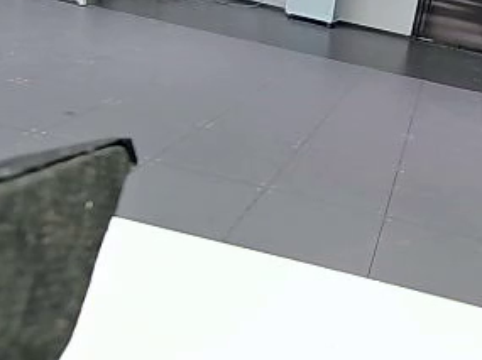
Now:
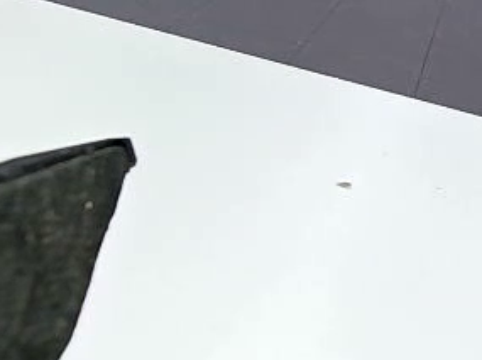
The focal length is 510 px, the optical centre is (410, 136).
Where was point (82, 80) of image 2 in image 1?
hidden
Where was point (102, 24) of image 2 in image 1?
hidden
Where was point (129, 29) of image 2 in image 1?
hidden
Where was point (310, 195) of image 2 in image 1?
out of view
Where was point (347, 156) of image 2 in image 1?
[295, 352]
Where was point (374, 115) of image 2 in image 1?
[325, 300]
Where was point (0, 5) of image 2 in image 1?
out of view
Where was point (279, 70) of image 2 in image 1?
[232, 254]
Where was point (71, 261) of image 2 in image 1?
on the gripper
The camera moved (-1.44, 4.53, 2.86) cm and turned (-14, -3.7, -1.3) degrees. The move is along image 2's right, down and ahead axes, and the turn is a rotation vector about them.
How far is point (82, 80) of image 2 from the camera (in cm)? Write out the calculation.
Match in image 1: hidden, so can't triangulate
Estimated depth: about 37.6 cm
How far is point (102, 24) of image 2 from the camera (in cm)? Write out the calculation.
Match in image 1: hidden, so can't triangulate
Estimated depth: about 43.3 cm
